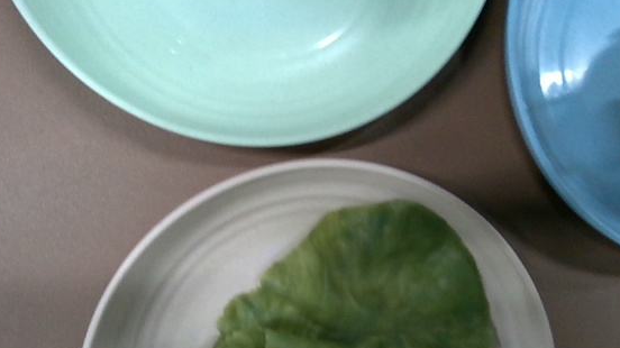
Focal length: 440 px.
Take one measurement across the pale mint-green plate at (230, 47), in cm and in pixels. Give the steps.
True size ≈ 15.1 cm
Opposite edges: (49, 48), (456, 48)
Size in pixels = 456 - 49 = 407 px
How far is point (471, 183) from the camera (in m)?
0.203
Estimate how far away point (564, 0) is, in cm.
19.5
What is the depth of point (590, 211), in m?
0.187
